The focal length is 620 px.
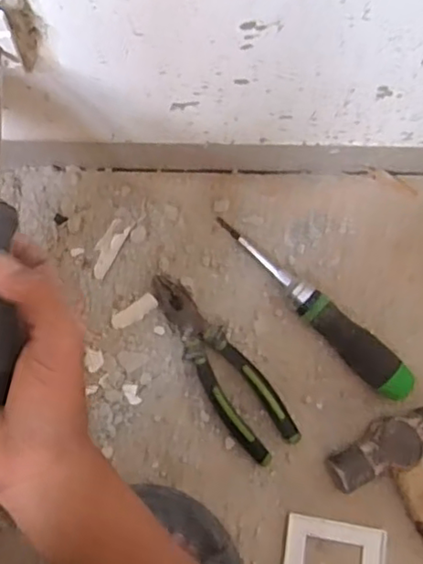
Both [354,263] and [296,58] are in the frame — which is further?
[354,263]

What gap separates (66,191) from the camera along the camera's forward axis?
1.931ft

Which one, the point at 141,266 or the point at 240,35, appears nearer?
the point at 240,35

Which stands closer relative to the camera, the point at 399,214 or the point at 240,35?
the point at 240,35

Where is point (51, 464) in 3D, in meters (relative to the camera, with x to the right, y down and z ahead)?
(-0.079, 0.088, 0.310)

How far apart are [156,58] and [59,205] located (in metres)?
0.25

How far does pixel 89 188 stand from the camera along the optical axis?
1.942 ft

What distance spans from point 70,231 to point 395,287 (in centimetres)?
31.5

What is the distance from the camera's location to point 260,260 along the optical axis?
0.61 metres

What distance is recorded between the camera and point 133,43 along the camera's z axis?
0.36 meters

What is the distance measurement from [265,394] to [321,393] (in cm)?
5.7

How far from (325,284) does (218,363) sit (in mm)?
128

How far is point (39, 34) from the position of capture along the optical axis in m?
0.36

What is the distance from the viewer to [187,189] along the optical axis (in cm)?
61.1

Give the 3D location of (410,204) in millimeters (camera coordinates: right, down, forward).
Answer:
(191, -77, 627)

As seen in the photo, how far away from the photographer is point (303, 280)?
2.031 feet

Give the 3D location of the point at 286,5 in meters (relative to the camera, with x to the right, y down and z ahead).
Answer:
(0.039, -0.146, 0.323)

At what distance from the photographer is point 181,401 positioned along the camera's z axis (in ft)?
1.96

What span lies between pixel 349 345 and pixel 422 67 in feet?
0.90

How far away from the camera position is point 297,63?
1.272 ft

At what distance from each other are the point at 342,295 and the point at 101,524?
14.24 inches
